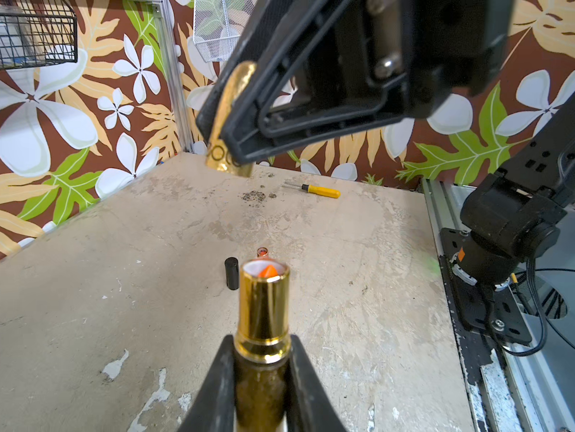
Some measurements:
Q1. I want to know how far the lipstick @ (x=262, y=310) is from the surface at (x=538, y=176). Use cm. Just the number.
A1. 38.2

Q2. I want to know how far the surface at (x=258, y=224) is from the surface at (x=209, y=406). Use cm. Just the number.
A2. 43.6

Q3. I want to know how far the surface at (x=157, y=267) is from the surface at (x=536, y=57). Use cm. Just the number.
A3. 75.4

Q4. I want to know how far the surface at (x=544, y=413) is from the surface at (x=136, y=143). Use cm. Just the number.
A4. 87.0

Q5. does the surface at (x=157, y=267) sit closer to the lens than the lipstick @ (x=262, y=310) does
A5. No

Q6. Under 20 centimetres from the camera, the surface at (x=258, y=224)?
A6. No

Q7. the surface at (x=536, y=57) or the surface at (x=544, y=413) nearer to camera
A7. surface at (x=544, y=413)

